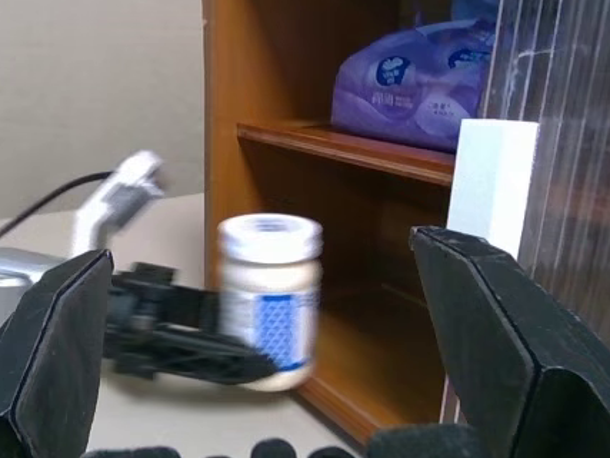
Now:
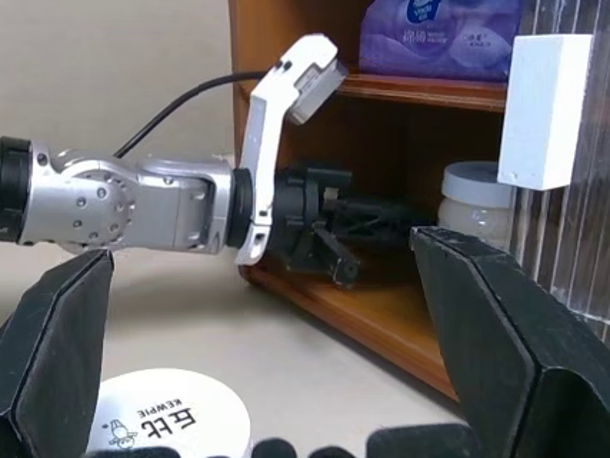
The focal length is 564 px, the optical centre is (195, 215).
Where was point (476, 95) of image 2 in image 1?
[431, 167]
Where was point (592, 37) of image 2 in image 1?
[537, 126]
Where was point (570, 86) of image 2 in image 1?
[514, 173]
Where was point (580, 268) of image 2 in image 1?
hidden
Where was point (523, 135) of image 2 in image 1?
[468, 217]
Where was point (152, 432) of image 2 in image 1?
out of view
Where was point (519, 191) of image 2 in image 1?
hidden
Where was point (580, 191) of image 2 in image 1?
hidden
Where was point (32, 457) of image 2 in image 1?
on the gripper
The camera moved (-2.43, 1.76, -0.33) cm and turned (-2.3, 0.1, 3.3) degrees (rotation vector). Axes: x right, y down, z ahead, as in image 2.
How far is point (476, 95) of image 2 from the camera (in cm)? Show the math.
In image 1: (431, 167)
Lens distortion: small
Without the rotation = (431, 167) rotated by (2.3, -0.1, -3.3) degrees = (427, 131)
Parallax in x = 427 - 476 = -49 px
Pixels from centre = 427 - 195 = 232 px
Depth = (focal length * move right - pixels from centre * move ahead) / parallax = (564 * (-2.43) - 232 * (-0.33)) / (-49) = (-1370.52 - (-76.56)) / (-49) = -1293.96 / (-49) = 26.4 cm
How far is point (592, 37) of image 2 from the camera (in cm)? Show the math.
In image 1: (537, 126)
Lens distortion: small
Without the rotation = (537, 126) rotated by (2.3, -0.1, -3.3) degrees = (532, 83)
Parallax in x = 532 - 592 = -60 px
Pixels from centre = 532 - 195 = 337 px
Depth = (focal length * move right - pixels from centre * move ahead) / parallax = (564 * (-2.43) - 337 * (-0.33)) / (-60) = (-1370.52 - (-111.21)) / (-60) = -1259.31 / (-60) = 21.0 cm
